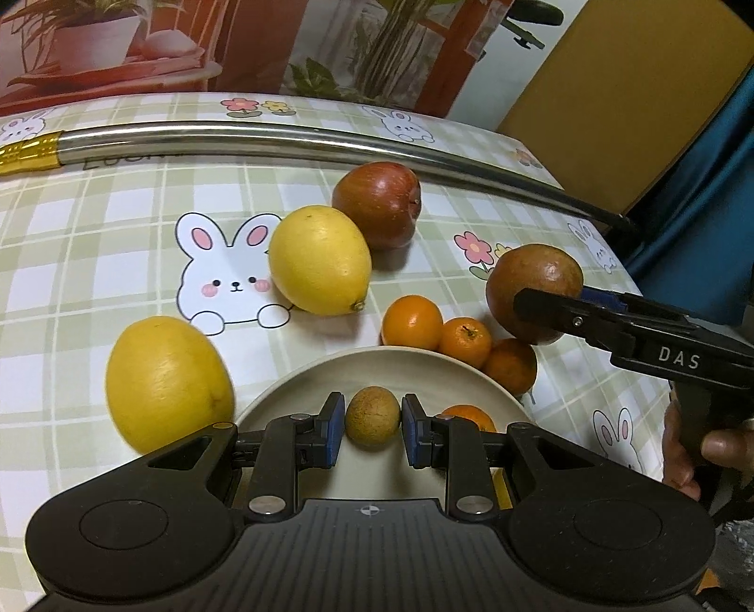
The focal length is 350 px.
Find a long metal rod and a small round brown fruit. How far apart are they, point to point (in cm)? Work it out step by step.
Long metal rod: at (160, 137), depth ≈ 20.4 cm
Small round brown fruit: at (381, 194), depth ≈ 20.3 cm
Gap across the image ≈ 17.6 cm
Depth gap = 20.4 - 20.3 = 0.1 cm
Distance = √(gap across the image² + depth gap²) = √(17.6² + 0.1²) = 17.6 cm
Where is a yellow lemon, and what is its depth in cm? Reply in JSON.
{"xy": [168, 385], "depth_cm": 10.0}
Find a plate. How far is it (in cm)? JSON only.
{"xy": [441, 381], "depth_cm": 18.2}
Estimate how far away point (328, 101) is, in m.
0.373
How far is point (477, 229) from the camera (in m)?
0.318
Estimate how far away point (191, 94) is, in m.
0.288
